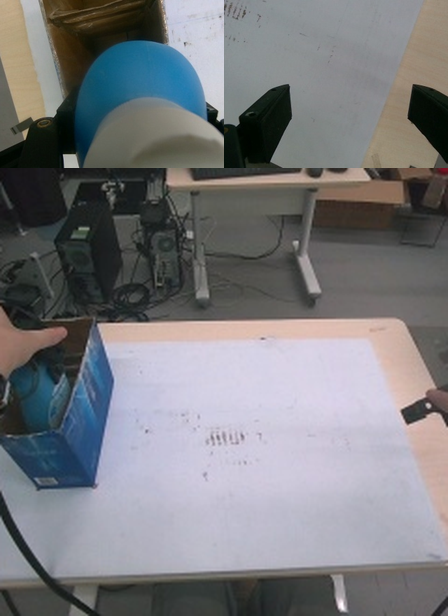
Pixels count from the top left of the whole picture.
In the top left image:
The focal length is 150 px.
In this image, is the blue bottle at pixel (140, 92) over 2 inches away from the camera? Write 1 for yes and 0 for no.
1

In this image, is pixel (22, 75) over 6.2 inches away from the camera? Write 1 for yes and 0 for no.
1

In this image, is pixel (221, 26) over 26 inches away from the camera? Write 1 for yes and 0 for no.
0

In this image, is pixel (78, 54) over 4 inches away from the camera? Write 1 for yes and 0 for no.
1

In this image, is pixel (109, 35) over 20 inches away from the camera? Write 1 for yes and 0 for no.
0

